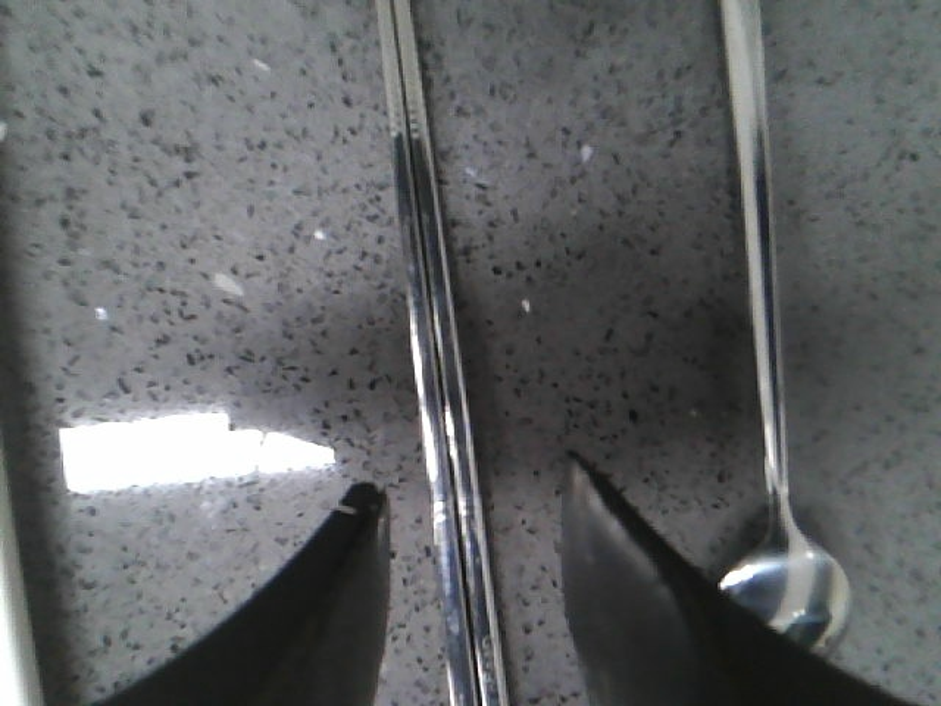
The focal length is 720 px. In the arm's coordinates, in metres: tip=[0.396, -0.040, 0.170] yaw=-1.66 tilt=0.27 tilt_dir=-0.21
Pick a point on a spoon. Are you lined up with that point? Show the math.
Spoon: at (788, 581)
Going straight down, the gripper lands at: (474, 450)
Offset right in the picture ≈ 0.076 m
Offset up in the picture ≈ -0.035 m
Picture right, in the arm's axes = (cos(yaw), sin(yaw)) = (cos(-1.66), sin(-1.66)) = (-0.089, -0.996)
Picture up, in the arm's axes = (-sin(yaw), cos(yaw)) = (0.996, -0.089)
Move = offset right × picture right + offset up × picture up = 0.076 × (-0.089, -0.996) + (-0.035) × (0.996, -0.089) = (-0.042, -0.073) m
Goal = tip + move = (0.396, -0.040) + (-0.042, -0.073) = (0.354, -0.113) m
Length of the move = √((-0.042)² + (-0.073)²) = 0.084 m
Lined up (within 0.02 m)? 0.084 ≥ 0.02, so no
